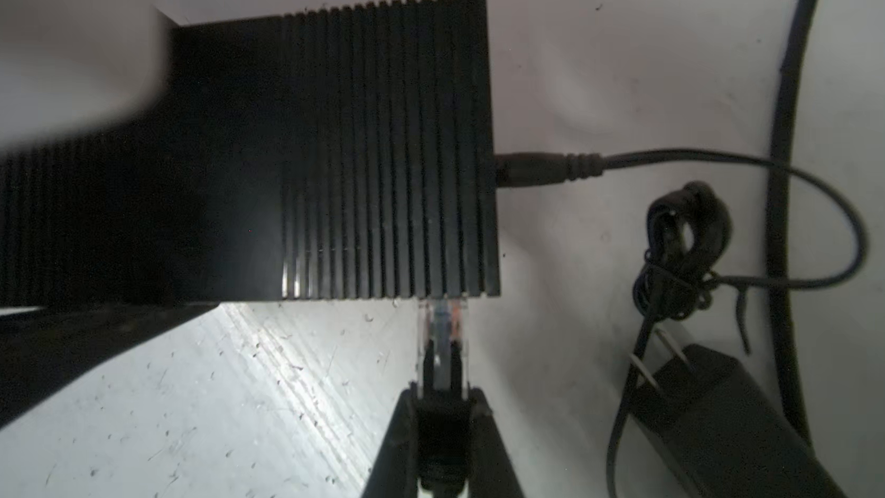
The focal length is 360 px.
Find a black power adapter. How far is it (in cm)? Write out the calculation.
Location: (741, 461)
Opposite edges: (682, 483), (773, 408)
Size in pixels = sqrt((773 - 682)**2 + (483 - 408)**2) = 118 px
Actual size ~ 3.5 cm
Depth = focal length * actual size / size in pixels = 360 * 3.5 / 118 = 10.7 cm
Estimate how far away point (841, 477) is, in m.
0.126
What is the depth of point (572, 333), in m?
0.137
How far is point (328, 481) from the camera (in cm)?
13.4
